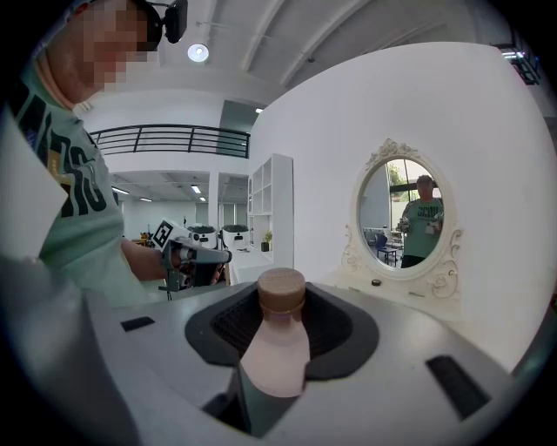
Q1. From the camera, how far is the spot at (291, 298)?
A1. Approx. 0.09 meters.

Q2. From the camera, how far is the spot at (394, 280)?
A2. Approx. 0.51 meters.

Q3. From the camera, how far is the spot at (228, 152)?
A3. Approx. 3.31 meters.

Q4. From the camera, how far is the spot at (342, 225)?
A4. Approx. 0.85 meters.

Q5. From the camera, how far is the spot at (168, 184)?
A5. Approx. 3.51 meters.

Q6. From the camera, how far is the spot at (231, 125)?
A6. Approx. 3.53 meters.

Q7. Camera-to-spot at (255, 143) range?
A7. Approx. 2.85 meters.

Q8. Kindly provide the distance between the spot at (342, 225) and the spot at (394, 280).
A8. Approx. 0.46 meters.

